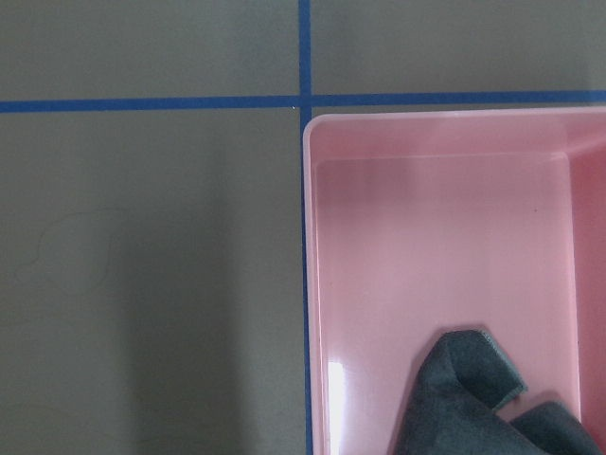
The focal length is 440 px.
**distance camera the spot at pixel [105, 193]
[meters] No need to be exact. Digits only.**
0.38

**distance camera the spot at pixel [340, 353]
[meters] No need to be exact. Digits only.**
0.38

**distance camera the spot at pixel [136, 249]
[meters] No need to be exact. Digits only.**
0.38

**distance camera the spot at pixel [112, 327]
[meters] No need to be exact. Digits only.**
0.37

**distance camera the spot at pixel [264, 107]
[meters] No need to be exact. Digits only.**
0.38

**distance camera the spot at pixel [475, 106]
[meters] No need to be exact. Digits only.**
0.38

